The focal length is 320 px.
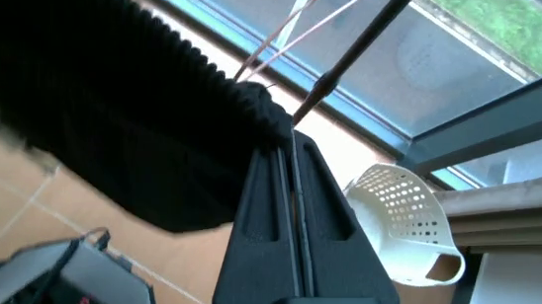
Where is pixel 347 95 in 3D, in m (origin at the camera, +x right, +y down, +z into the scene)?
(0.344, -0.255, 1.457)

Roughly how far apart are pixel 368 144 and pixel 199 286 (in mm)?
955

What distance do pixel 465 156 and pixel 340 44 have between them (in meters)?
0.591

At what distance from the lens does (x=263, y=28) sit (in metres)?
1.355

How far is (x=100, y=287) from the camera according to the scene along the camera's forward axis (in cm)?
83.5

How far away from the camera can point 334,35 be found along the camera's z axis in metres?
1.196

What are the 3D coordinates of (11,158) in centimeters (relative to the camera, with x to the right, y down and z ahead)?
(-90.8, 2.2, 107.8)

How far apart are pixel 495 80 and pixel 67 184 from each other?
57.87 inches

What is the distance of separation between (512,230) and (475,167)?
0.407 meters

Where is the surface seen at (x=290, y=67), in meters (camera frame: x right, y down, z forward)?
(0.084, -0.373, 1.424)

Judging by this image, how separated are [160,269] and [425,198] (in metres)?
0.974

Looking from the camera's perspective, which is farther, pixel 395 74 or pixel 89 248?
pixel 395 74

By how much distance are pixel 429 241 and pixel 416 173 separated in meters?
0.313

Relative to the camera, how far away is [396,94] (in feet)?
4.291

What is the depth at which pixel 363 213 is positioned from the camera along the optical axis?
135.5 cm

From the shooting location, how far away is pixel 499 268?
1.298 meters

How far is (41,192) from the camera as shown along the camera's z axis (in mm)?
1068

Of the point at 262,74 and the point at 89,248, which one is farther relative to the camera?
the point at 262,74

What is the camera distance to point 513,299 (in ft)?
3.862

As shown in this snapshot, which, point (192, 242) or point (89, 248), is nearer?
point (89, 248)

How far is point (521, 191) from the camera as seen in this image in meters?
0.993
